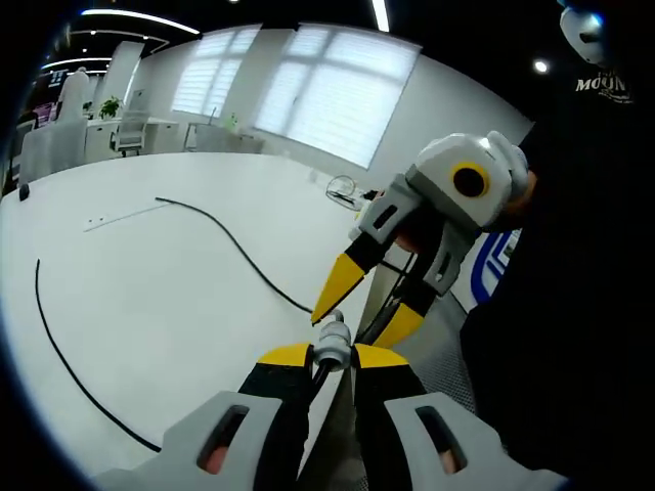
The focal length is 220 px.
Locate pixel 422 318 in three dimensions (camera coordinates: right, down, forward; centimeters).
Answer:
(6.6, 5.1, 13.9)

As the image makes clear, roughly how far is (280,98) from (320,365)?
3.136 m

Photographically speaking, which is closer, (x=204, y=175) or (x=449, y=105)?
(x=204, y=175)

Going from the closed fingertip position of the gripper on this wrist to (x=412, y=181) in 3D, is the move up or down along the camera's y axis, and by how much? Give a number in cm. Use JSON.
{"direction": "up", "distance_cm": 11.2}

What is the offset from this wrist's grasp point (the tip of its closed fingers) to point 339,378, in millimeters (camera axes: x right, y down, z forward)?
(10, 133, 159)

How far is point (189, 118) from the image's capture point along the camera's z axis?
9.456 feet

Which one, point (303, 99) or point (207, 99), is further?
point (207, 99)

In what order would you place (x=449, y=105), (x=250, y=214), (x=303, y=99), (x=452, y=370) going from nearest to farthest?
(x=452, y=370) → (x=250, y=214) → (x=449, y=105) → (x=303, y=99)

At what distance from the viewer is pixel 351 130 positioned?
225.5 centimetres

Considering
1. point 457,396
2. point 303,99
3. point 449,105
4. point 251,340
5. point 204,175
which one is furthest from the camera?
point 303,99

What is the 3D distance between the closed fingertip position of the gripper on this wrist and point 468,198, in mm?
134

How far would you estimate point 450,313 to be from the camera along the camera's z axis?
265mm

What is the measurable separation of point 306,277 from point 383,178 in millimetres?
2138

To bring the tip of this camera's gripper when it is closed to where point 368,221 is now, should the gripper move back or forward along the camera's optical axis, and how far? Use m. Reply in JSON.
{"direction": "forward", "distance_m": 0.039}

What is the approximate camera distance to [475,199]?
125 mm

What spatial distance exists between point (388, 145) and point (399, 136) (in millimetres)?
173

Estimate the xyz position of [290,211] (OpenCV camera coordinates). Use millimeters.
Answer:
(-145, -133, 768)

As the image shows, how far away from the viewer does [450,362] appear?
8.22 inches

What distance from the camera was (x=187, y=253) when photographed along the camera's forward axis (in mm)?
363

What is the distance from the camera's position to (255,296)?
356mm

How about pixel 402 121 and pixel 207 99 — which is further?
pixel 207 99

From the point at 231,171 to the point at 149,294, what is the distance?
2.839 feet

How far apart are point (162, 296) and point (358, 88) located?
2731 millimetres

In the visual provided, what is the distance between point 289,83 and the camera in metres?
2.252

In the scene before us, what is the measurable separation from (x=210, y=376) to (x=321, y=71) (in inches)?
120.62

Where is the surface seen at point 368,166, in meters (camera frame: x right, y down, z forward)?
(0.445, -0.936, 2.330)

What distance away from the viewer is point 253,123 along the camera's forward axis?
2.582 m
